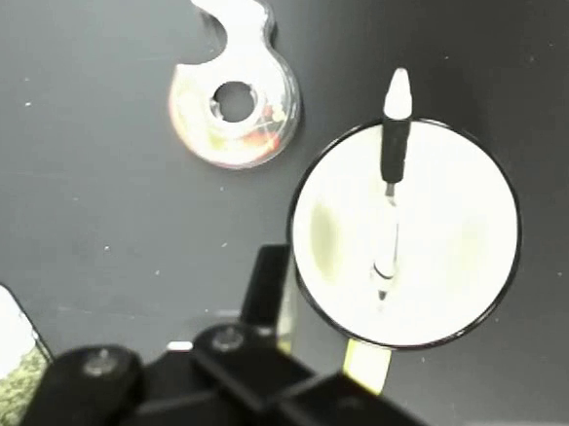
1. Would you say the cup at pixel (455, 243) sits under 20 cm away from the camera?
no
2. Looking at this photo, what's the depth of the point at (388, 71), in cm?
37.4 cm
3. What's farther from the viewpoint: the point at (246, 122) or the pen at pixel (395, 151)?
the point at (246, 122)
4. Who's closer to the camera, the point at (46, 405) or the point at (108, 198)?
the point at (46, 405)
